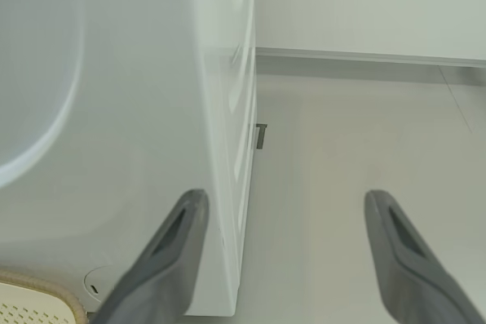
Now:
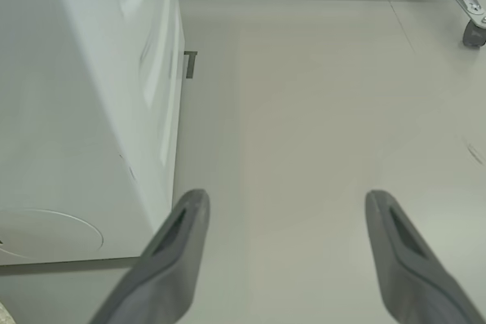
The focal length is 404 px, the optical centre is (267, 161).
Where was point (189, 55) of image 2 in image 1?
[260, 127]
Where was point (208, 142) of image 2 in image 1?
[274, 210]
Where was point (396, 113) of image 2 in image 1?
[455, 194]
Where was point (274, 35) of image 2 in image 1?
[337, 112]
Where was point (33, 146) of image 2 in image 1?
[149, 215]
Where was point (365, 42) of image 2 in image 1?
[424, 123]
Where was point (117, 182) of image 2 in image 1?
[209, 249]
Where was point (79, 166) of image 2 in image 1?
hidden
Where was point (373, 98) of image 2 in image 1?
[432, 178]
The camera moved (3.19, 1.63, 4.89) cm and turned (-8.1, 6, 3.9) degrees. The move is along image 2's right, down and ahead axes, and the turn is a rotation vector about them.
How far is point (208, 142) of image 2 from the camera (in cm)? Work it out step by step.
Same point in image 1: (274, 210)
Lens distortion: small
Without the rotation = (274, 210) rotated by (8.1, -6, -3.9) degrees = (233, 154)
Parallax in x = 233 - 208 = 25 px
Pixels from centre = 233 - 267 = -34 px
Depth = (focal length * move right - pixels from centre * move ahead) / parallax = (404 * 3.19 - (-34) * 4.89) / 25 = (1288.76 - (-166.26)) / 25 = 1455.02 / 25 = 58.2 cm
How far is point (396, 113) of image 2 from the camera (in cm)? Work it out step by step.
Same point in image 1: (455, 194)
Lens distortion: small
Without the rotation = (455, 194) rotated by (8.1, -6, -3.9) degrees = (406, 126)
Parallax in y = 126 - 113 = 13 px
Pixels from centre = 126 - 161 = -35 px
Depth = (focal length * move down - pixels from centre * move ahead) / parallax = (404 * 1.63 - (-35) * 4.89) / 13 = (658.52 - (-171.15)) / 13 = 829.67 / 13 = 63.8 cm
